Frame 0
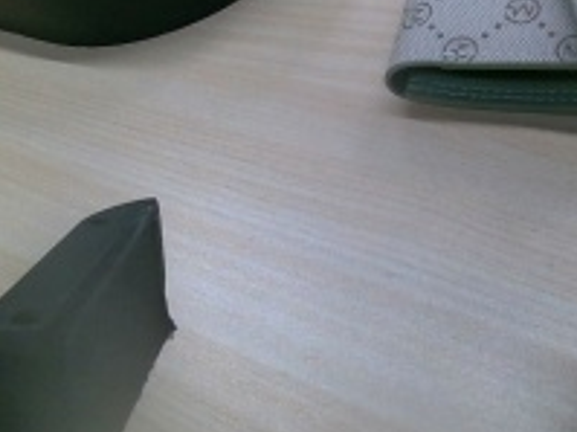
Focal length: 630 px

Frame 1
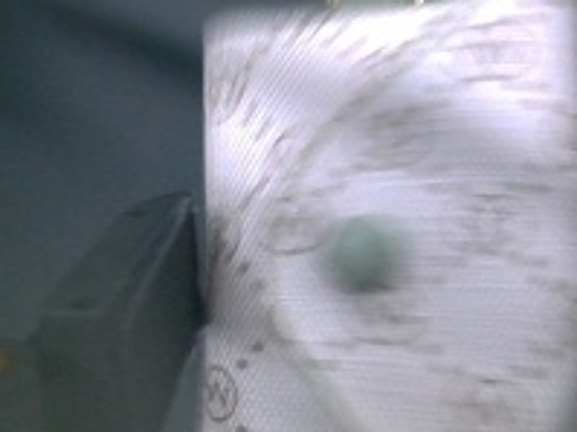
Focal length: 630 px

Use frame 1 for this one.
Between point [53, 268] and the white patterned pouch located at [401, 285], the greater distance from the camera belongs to point [53, 268].
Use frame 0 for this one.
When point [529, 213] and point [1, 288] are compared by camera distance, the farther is point [1, 288].
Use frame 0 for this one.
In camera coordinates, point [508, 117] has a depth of 16.1 cm.
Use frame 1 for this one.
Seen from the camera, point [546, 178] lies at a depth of 7.5 cm.
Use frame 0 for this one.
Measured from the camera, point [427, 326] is 14.3 cm away.
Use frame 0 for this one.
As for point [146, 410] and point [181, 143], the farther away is point [181, 143].
